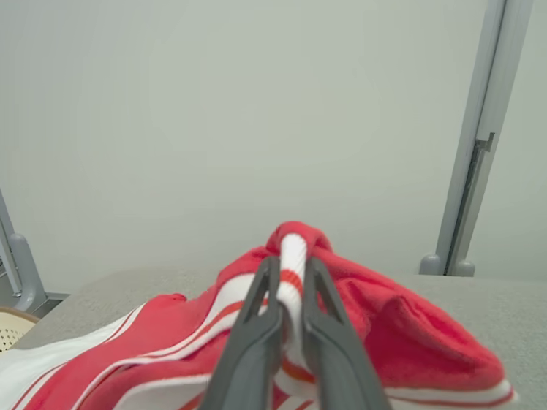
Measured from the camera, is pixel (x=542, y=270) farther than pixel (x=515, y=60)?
Yes.
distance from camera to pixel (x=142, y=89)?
From the look of it, pixel (x=142, y=89) is 28.6 inches from the camera.
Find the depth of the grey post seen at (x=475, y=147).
The depth of the grey post seen at (x=475, y=147) is 26.5 inches.
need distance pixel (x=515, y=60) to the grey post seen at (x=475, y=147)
Measured point to point, pixel (x=515, y=60) and the grey post seen at (x=475, y=147) are 6.2 inches apart.
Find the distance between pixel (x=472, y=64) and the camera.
Relative to the camera, pixel (x=472, y=64) sits at a depth of 24.5 inches.
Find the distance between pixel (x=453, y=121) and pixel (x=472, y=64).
Pixel (x=453, y=121) and pixel (x=472, y=64) sit about 3.9 inches from each other.
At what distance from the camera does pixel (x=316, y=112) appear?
Pixel (x=316, y=112) is at a depth of 27.2 inches.
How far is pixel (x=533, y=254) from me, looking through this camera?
Pixel (x=533, y=254) lies at roughly 27.6 inches from the camera.
